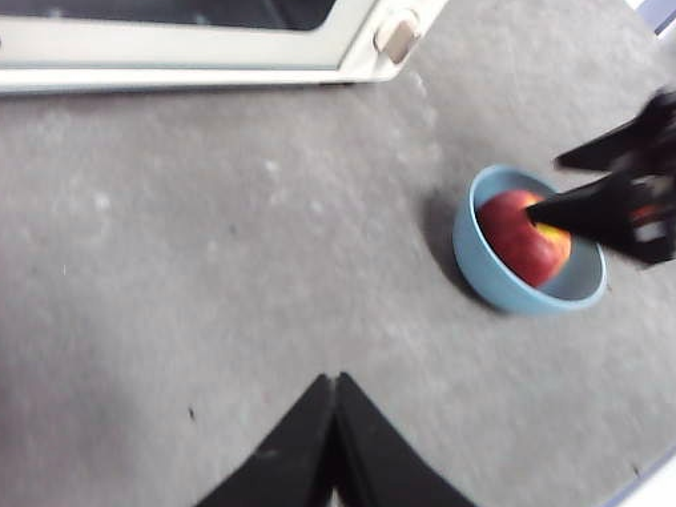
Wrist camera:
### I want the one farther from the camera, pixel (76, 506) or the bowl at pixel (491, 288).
The bowl at pixel (491, 288).

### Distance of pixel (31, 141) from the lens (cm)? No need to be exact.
About 36 cm.

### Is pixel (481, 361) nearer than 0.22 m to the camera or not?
No.

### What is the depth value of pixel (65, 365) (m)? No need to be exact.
About 0.31 m.

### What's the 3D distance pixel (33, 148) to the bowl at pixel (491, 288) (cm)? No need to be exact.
About 31 cm.

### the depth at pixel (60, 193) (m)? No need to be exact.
About 0.35 m.

